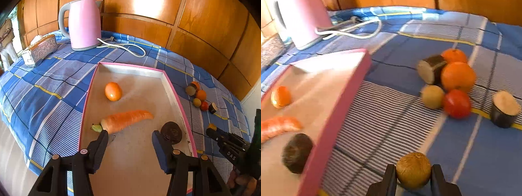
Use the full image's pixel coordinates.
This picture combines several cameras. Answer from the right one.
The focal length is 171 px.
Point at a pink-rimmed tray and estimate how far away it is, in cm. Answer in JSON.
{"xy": [344, 102], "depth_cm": 18.8}
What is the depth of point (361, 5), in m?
0.46
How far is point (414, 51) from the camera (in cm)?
28.2
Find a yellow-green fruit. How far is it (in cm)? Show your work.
Location: (432, 96)
Edges: (420, 94), (443, 99)
Span in pixels = sqrt((443 - 420)^2 + (99 - 94)^2) = 24 px
Actual span ≈ 2.6 cm
Depth = focal length * actual span / span in pixels = 171 * 2.6 / 24 = 18.5 cm
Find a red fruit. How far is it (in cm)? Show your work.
Location: (456, 103)
Edges: (457, 89), (457, 119)
Span in pixels = 119 - 89 = 30 px
Actual span ≈ 3.1 cm
Depth = focal length * actual span / span in pixels = 171 * 3.1 / 30 = 17.7 cm
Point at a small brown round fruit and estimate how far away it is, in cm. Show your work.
Location: (413, 170)
Edges: (409, 153), (419, 189)
Span in pixels = sqrt((419 - 409)^2 + (189 - 153)^2) = 37 px
Actual span ≈ 2.6 cm
Depth = focal length * actual span / span in pixels = 171 * 2.6 / 37 = 12.0 cm
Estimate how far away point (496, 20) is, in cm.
33.5
